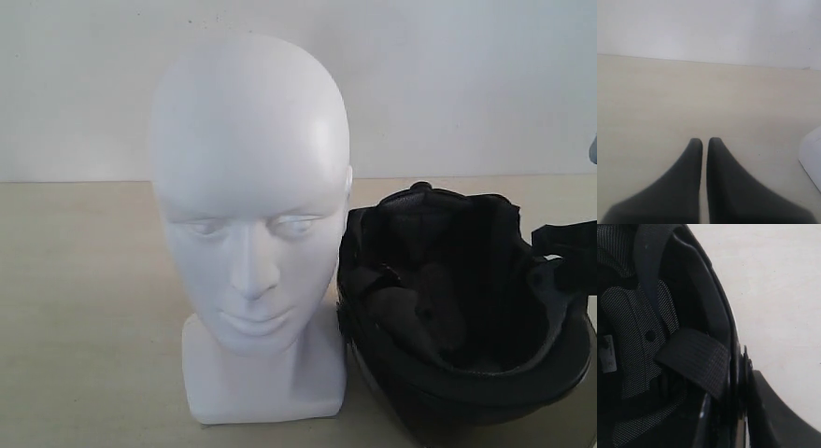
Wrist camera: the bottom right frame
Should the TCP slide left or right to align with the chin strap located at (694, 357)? left
